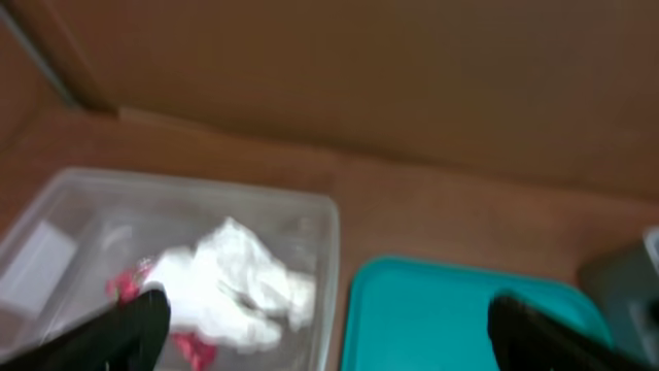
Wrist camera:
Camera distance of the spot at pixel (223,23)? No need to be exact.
40 cm
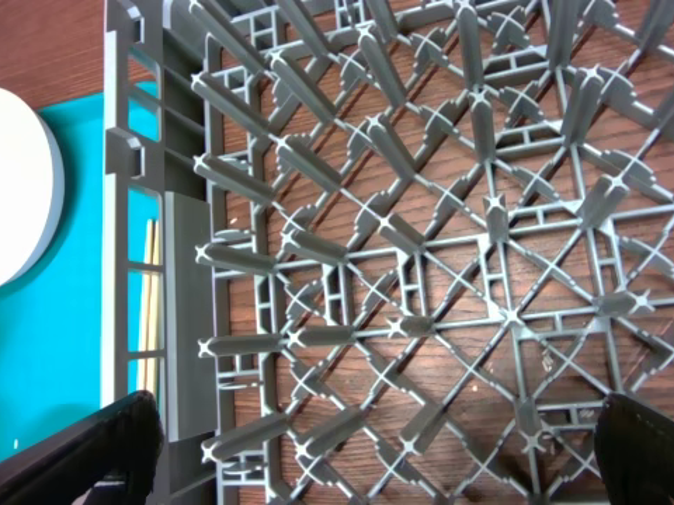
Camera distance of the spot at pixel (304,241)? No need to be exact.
25 cm
